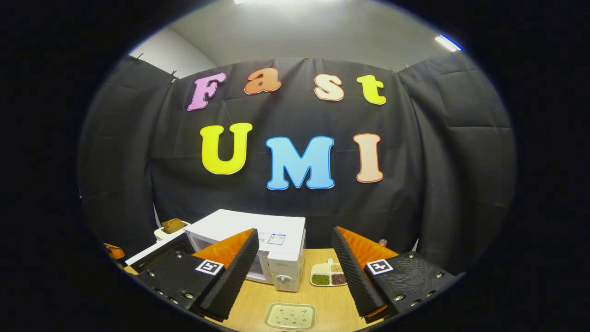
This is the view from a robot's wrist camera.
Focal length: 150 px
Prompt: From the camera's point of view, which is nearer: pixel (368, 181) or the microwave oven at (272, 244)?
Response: the microwave oven at (272, 244)

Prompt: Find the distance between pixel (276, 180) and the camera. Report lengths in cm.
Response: approx. 72 cm

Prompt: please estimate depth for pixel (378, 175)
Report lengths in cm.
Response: approx. 70 cm

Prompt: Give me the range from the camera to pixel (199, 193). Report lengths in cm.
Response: approx. 72 cm

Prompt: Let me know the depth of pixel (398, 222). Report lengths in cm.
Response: approx. 65 cm

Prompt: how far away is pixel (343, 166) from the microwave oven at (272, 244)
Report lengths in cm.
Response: approx. 53 cm

